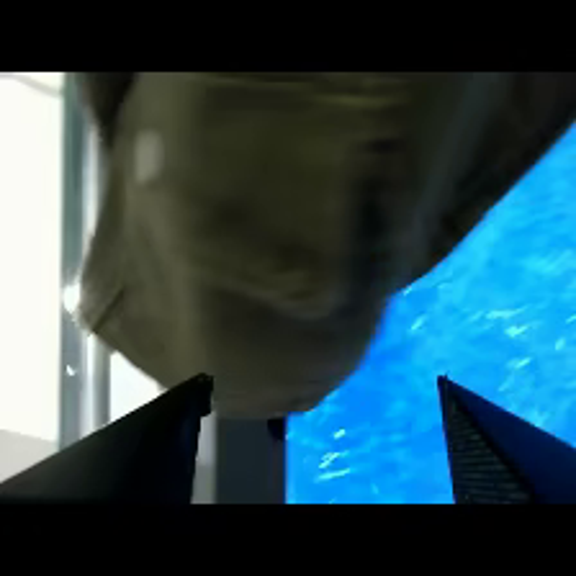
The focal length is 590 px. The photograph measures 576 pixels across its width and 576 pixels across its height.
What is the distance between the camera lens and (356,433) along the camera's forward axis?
0.29 m

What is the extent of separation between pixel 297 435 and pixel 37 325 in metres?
0.15

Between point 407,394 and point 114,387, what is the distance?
150 mm

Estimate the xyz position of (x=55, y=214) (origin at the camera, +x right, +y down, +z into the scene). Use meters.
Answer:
(-0.105, -0.057, 0.318)

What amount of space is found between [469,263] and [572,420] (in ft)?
0.28

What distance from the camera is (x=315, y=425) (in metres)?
0.30

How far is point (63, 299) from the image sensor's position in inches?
12.28

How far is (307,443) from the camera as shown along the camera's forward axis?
29.7 cm

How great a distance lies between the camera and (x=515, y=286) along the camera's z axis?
28.2cm

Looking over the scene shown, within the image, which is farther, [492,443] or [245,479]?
[245,479]

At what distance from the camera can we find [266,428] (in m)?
0.30

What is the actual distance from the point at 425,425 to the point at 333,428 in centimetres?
4.5

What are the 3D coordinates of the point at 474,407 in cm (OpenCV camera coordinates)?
(5.3, 2.1, 14.0)

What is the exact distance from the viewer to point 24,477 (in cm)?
10.8

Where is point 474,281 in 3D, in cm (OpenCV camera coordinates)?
(10.9, -1.9, 28.6)

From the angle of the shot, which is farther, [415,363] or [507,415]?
[415,363]

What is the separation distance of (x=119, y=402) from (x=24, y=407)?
0.05 m

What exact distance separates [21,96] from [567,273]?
11.40 inches

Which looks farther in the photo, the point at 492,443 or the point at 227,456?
the point at 227,456

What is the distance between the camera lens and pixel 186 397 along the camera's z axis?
0.15 metres

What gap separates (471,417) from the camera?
0.14m
